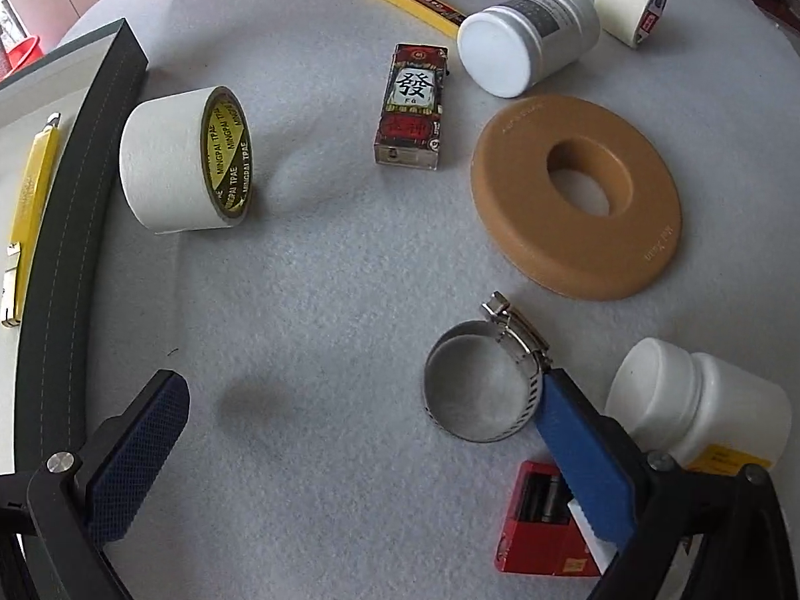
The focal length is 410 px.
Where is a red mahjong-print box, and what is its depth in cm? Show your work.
Pixel: (412, 107)
Opposite edges: (382, 102), (442, 108)
Apparent span = sqrt((442 - 382)**2 + (108 - 102)**2) = 60 px
Actual span ~ 2.3 cm
Depth = focal length * actual span / apparent span = 410 * 2.3 / 60 = 15.7 cm
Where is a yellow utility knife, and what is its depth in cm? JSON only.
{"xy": [26, 210], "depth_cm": 14.5}
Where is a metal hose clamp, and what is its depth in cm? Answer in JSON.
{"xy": [484, 379], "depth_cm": 11.4}
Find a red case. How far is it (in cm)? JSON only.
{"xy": [545, 517], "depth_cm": 8.5}
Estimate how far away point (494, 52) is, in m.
0.144
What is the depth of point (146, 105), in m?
0.115
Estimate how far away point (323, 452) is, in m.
0.109
